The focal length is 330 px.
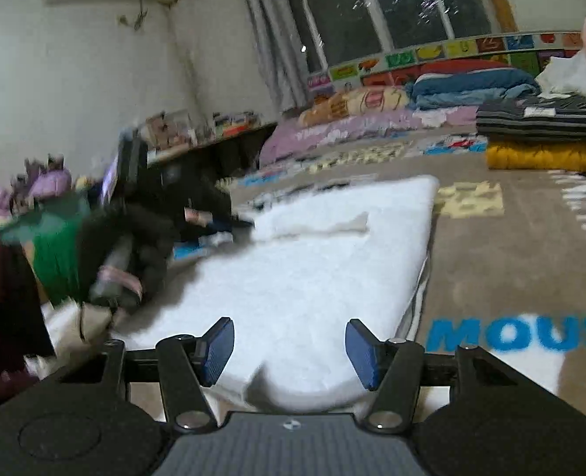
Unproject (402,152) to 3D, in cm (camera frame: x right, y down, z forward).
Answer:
(27.4, -21.6, 77.3)

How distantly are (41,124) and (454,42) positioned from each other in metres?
2.25

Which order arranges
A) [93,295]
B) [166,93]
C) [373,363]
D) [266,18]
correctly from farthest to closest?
[166,93] > [266,18] > [93,295] > [373,363]

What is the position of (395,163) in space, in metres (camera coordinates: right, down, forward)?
(0.216, -0.157, 0.657)

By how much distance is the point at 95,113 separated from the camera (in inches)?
63.88

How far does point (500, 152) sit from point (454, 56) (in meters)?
1.34

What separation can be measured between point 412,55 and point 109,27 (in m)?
1.98

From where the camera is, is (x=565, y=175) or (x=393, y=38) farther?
(x=393, y=38)

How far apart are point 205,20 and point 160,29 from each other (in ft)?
1.24

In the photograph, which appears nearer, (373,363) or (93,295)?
(373,363)

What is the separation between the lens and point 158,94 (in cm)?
200.5

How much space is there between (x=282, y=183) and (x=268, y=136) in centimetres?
139.8

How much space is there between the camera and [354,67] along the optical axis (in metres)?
1.66

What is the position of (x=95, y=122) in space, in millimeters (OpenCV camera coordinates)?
(-1185, -708, 1624)

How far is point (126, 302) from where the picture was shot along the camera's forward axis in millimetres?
246

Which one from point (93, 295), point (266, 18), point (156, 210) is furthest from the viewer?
point (266, 18)

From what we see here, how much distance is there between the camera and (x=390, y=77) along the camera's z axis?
5.170 feet

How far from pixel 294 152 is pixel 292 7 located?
1.03 m

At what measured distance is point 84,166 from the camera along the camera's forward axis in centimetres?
155.6

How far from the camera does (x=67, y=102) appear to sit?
57.93 inches

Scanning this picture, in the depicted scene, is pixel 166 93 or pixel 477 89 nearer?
pixel 477 89

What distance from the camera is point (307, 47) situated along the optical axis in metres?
1.75

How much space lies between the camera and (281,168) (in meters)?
1.14
